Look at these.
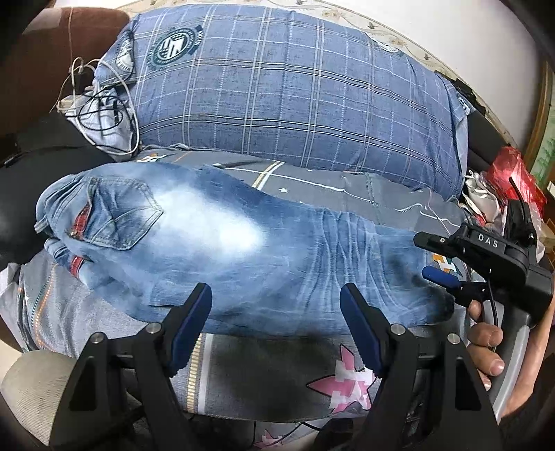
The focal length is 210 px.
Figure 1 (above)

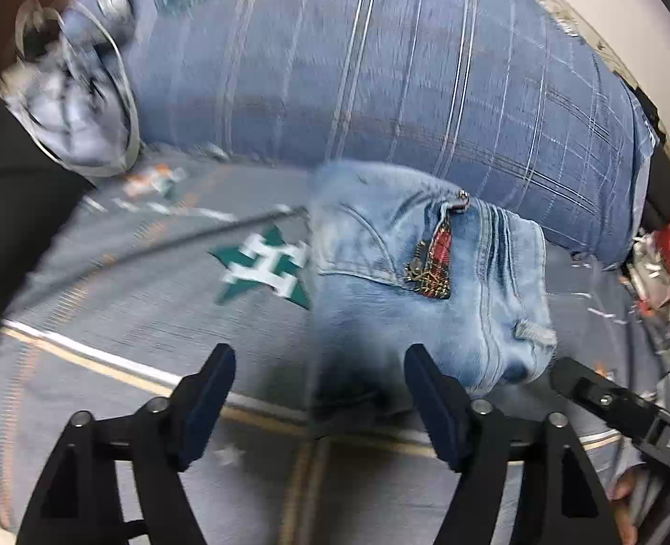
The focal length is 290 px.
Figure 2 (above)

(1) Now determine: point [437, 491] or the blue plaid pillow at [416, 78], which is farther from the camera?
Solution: the blue plaid pillow at [416, 78]
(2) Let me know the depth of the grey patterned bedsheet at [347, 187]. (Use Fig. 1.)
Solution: roughly 39.6cm
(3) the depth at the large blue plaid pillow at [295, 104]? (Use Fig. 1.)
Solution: roughly 42.5cm
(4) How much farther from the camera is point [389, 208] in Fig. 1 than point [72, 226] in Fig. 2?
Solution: 16.3cm
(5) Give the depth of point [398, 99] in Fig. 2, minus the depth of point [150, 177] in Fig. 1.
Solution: 6.8cm
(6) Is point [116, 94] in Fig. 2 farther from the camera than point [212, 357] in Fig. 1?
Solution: yes
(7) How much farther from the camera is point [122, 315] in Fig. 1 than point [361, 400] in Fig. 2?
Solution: 2.4cm
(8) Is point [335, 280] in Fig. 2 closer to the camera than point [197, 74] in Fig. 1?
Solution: yes
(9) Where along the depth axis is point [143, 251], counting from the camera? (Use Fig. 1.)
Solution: roughly 18.1cm
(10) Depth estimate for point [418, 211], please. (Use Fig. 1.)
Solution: roughly 35.5cm
